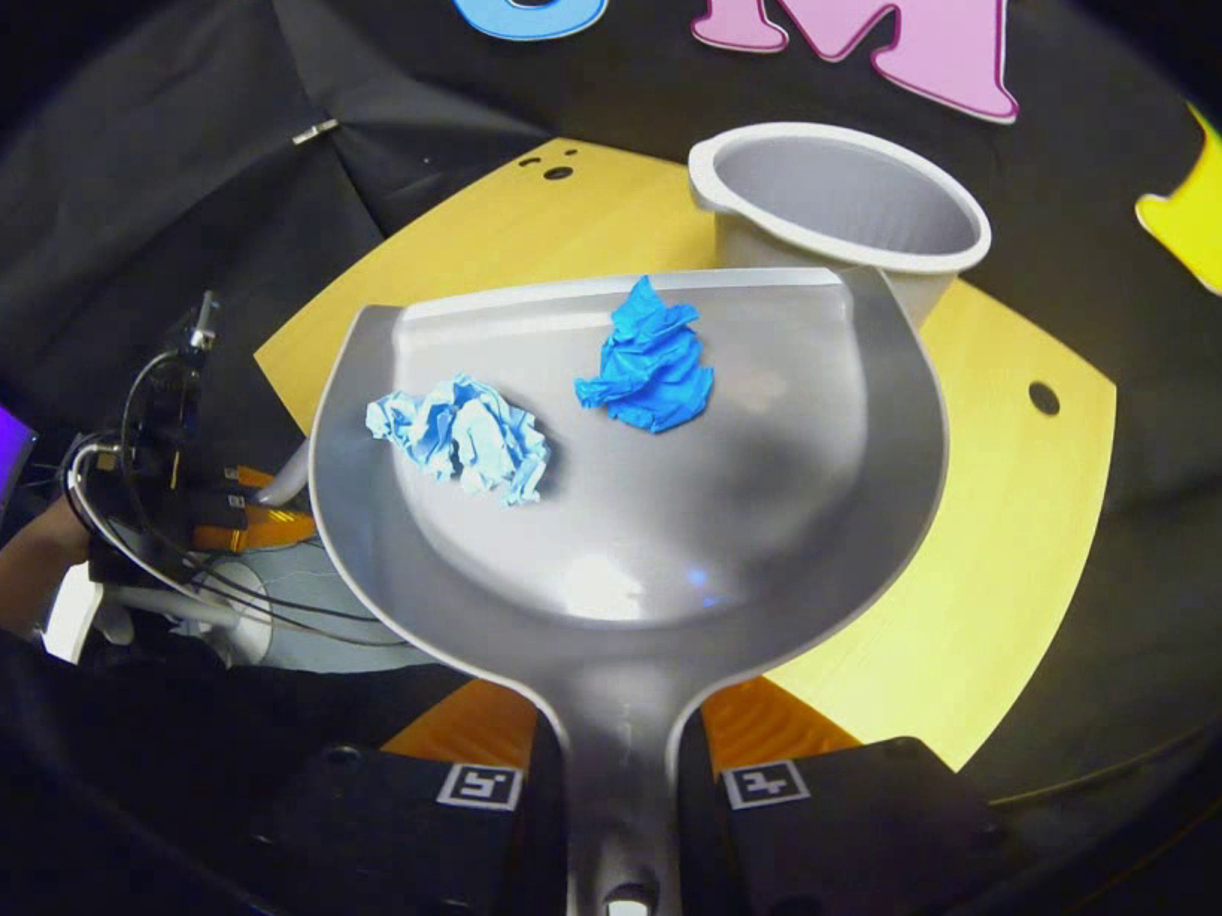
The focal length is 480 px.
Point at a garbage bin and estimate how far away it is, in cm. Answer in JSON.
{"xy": [840, 203], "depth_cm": 32.4}
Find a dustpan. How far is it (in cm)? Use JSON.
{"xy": [630, 490], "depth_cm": 16.3}
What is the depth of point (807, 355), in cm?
16.7
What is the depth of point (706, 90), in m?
0.386
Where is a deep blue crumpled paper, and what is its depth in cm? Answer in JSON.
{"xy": [649, 360], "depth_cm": 16.6}
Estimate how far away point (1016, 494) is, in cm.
30.9
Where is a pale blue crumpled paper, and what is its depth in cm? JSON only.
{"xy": [461, 436], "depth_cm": 16.7}
